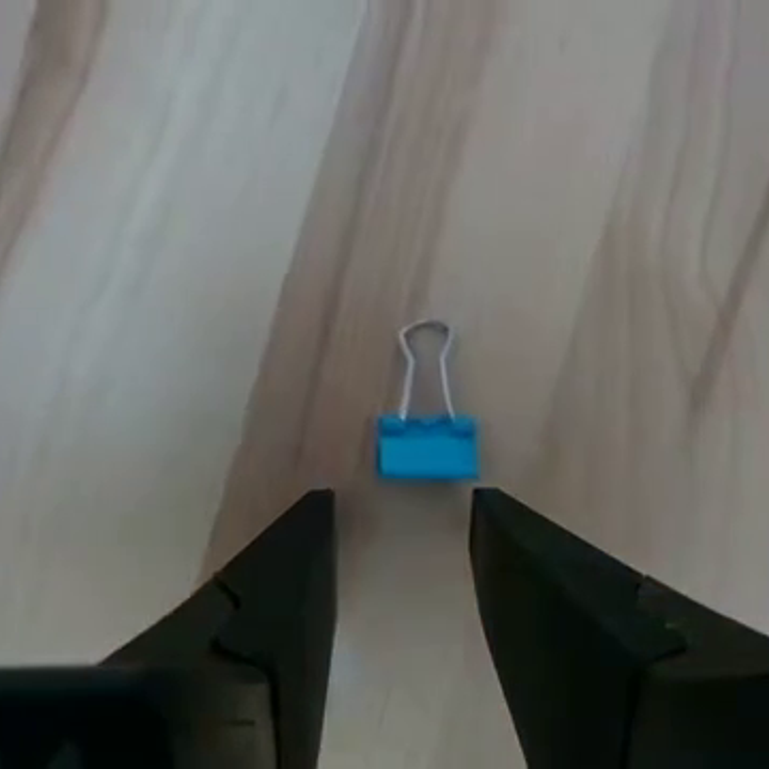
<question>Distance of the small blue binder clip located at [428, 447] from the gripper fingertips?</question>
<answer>Looks like 1.2 cm.</answer>
